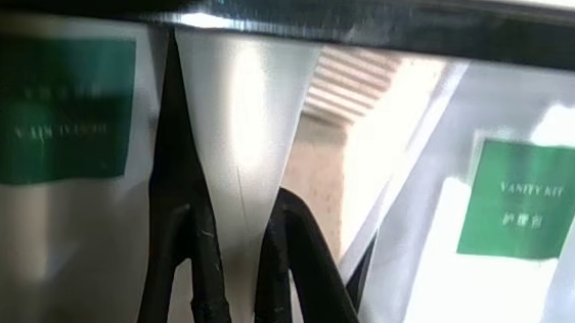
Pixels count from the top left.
which is nearer, the flat vanity kit packet near (520, 250) or the spot at (114, 103) Answer: The spot at (114, 103)
What's the distance between the spot at (104, 202) and the flat vanity kit packet near (520, 250)? Answer: 9.9cm
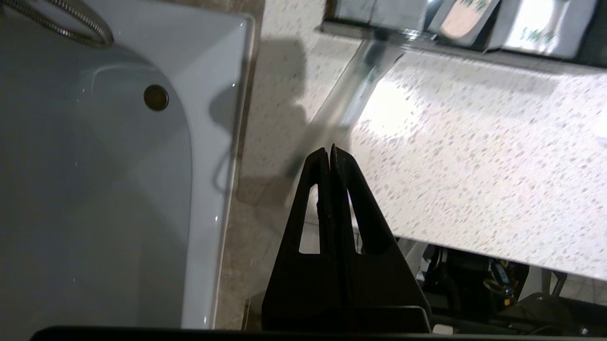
which is nearer, the spot at (572, 186) or the spot at (61, 232) Answer: The spot at (572, 186)
What's the distance between the spot at (572, 186) and the spot at (61, 232)? Answer: 139.0cm
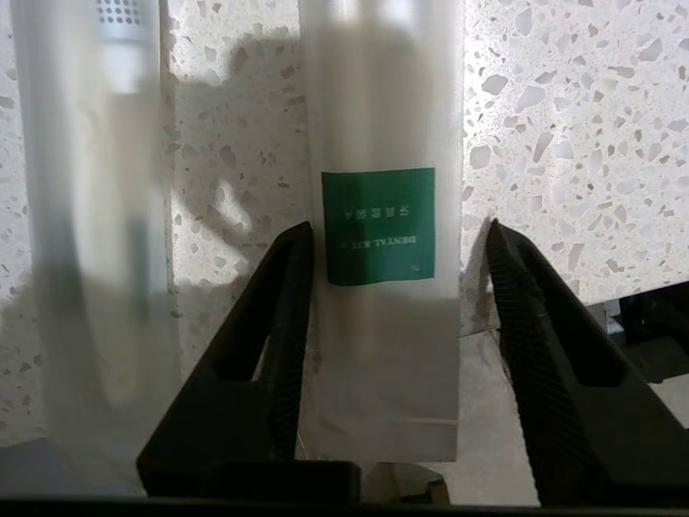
which is nearer, the spot at (289, 306) or the spot at (193, 205) Answer: The spot at (289, 306)
What's the distance between the spot at (21, 45) and the spot at (193, 205)? Answer: 5.4cm
